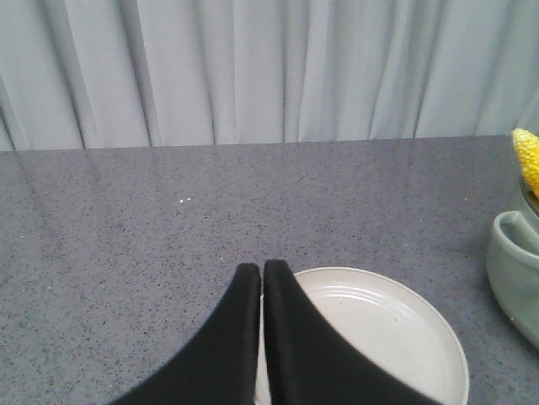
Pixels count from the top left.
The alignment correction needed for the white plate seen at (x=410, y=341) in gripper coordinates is 14.6 centimeters to the right and 21.5 centimeters down.
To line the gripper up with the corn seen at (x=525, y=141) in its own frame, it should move 23.5 centimeters to the right and 2.9 centimeters down.
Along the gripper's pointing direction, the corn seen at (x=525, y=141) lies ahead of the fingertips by 24.9 centimeters.
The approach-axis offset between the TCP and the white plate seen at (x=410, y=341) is 21.1 centimeters.
